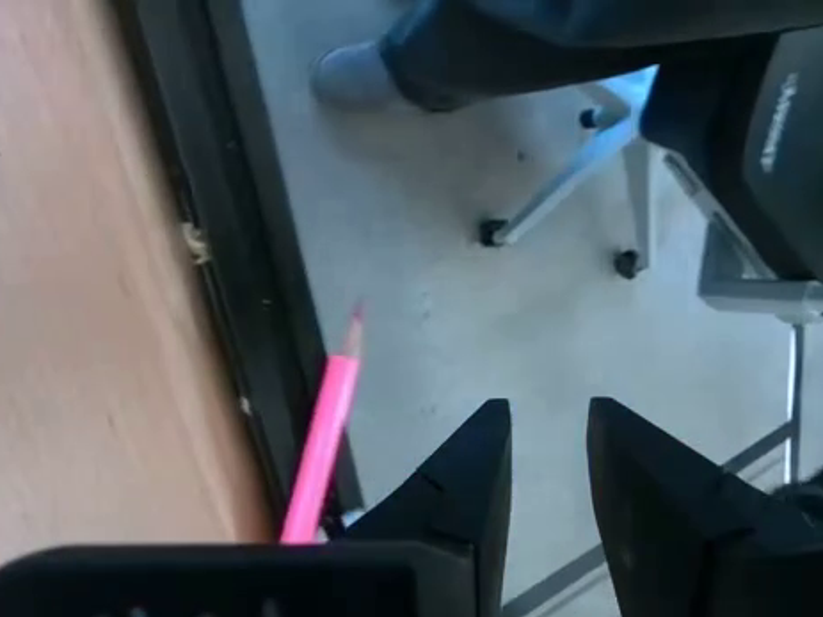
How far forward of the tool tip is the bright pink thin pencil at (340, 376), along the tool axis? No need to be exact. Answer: 4 cm
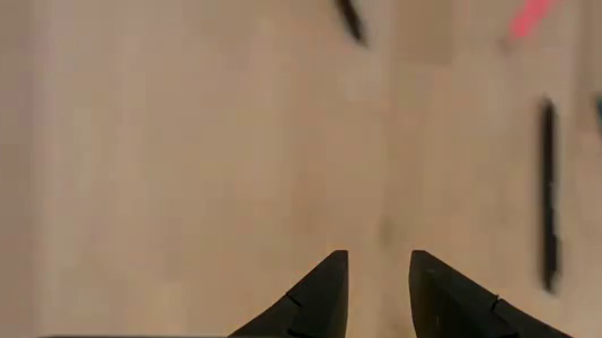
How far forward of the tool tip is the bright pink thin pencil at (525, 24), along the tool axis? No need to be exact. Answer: 20 cm
